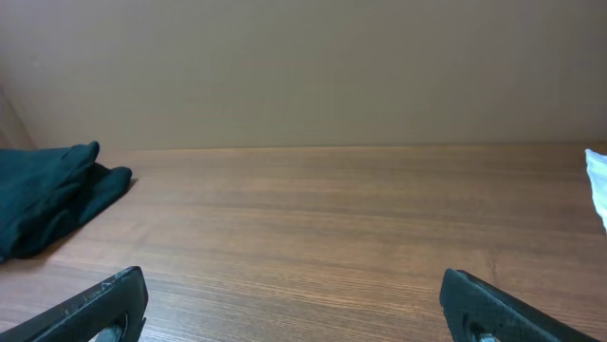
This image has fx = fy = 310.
- At what distance from the camera does the spot at [174, 167] appear? Reply in plain English.
- In camera coordinates, the spot at [174, 167] has a depth of 65.8cm.
- From where the camera is, is the spot at [569, 248] the more distant one compared to the spot at [235, 185]?
- No.
- Let me know the depth of the spot at [44, 246]. Reply in plain English.
- Relative to the camera, the spot at [44, 246] sits at a depth of 44.1cm.
- What's the depth of the spot at [137, 324] in this frame? Reply in plain English.
- In this image, the depth of the spot at [137, 324] is roughly 8.9cm.
- So how far away from us is the spot at [338, 29] in this picture? Reply in plain English.
- Looking through the camera, the spot at [338, 29] is about 53.0cm away.
- How much distance separates the camera from the spot at [425, 85]? Reply in plain English.
- The photo places the spot at [425, 85] at a depth of 53.8cm.
- how far apart the spot at [137, 324] and the spot at [338, 29]
Reply in plain English.
- The spot at [137, 324] and the spot at [338, 29] sit about 53.8cm from each other.
